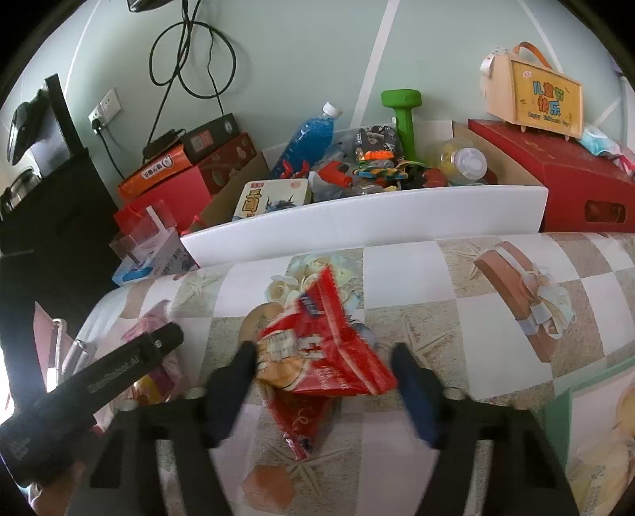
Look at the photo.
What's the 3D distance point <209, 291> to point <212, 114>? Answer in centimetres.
43.3 cm
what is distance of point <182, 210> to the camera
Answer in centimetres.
35.6 cm
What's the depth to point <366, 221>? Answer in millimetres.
203 mm
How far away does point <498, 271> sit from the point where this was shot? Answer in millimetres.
141 mm
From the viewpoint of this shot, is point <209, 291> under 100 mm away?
no
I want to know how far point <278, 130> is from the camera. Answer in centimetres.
43.1 cm
